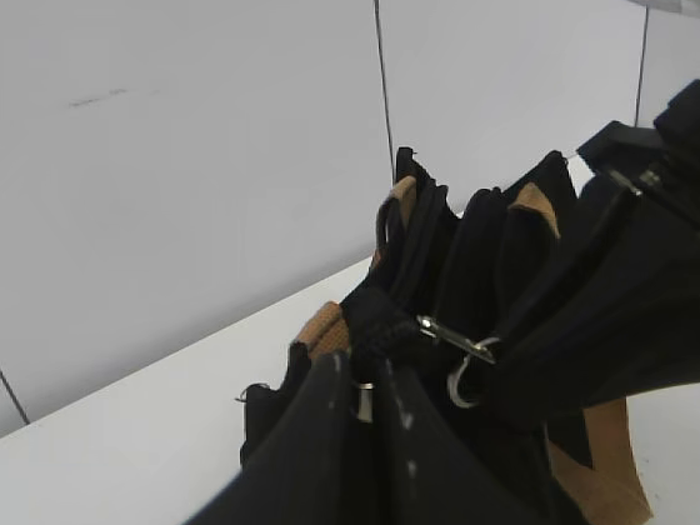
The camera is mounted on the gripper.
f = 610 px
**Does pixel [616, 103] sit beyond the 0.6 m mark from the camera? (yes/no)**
yes

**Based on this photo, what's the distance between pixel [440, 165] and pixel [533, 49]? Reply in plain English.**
It's about 0.15 m.

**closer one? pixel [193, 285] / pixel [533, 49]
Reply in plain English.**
Pixel [193, 285], it seems.

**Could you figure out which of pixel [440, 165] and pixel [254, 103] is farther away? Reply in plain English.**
Pixel [440, 165], it's more distant.

